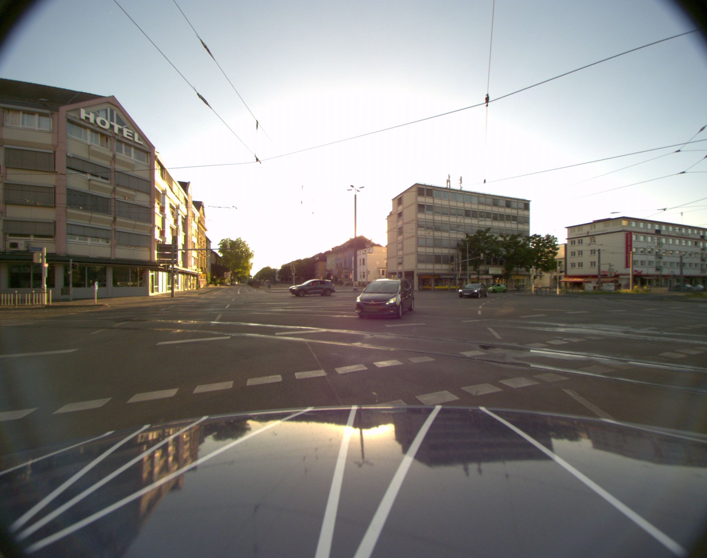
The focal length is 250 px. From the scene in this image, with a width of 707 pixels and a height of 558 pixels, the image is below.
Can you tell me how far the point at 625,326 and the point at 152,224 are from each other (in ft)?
122

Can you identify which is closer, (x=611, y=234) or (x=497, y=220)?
(x=497, y=220)

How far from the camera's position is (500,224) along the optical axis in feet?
170

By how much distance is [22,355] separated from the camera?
5544mm

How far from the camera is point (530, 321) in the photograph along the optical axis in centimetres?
991

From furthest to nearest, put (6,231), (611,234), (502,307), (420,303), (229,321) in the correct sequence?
(611,234) → (6,231) → (420,303) → (502,307) → (229,321)

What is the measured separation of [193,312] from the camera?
12942mm

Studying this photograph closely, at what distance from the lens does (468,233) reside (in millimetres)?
46001

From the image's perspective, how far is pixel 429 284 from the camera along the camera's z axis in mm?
48566

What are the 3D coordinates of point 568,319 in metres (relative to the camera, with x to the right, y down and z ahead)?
(8.54, 1.52, 9.94)

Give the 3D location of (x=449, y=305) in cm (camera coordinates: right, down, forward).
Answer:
(617, 155, 1617)

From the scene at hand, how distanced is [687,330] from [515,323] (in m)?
4.73

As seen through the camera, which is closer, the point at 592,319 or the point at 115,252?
the point at 592,319

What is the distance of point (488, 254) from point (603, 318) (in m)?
35.9

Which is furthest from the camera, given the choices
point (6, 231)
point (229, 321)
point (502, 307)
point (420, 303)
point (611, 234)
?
point (611, 234)

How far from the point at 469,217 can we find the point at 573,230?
113 feet

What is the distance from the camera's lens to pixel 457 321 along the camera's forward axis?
983 centimetres

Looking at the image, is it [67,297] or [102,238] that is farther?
[102,238]

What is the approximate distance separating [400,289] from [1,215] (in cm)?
3275

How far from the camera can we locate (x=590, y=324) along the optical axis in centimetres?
906

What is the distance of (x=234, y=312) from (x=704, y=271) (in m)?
112

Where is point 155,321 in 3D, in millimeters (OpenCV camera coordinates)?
(-7810, 1574, 9736)

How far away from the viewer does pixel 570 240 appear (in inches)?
2464
